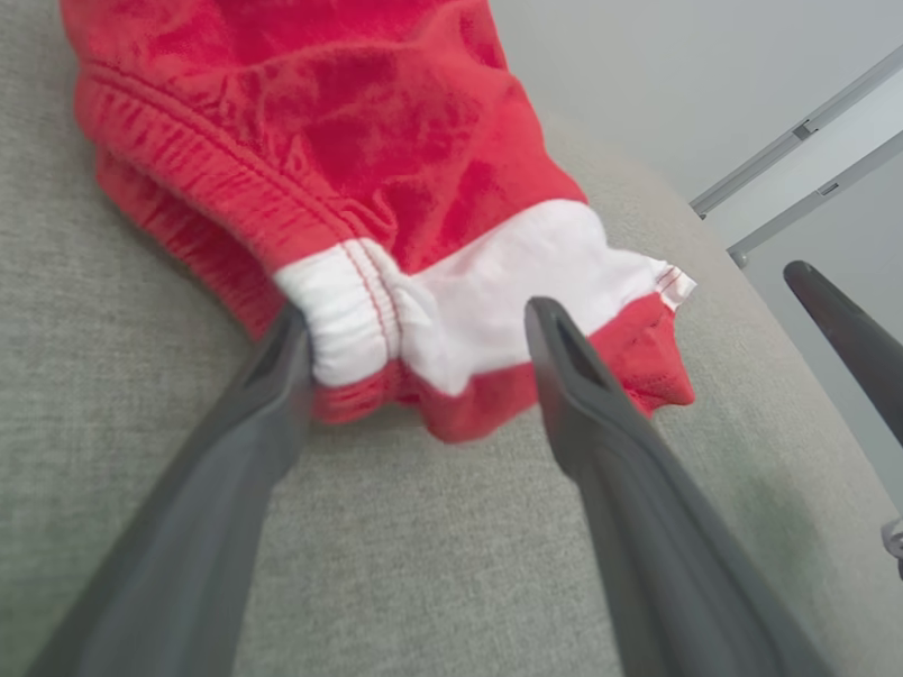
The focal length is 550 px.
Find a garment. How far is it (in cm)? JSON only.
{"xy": [306, 113], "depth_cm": 11.5}
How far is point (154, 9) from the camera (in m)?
0.116
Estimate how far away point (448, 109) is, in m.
0.121
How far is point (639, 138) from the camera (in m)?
0.964
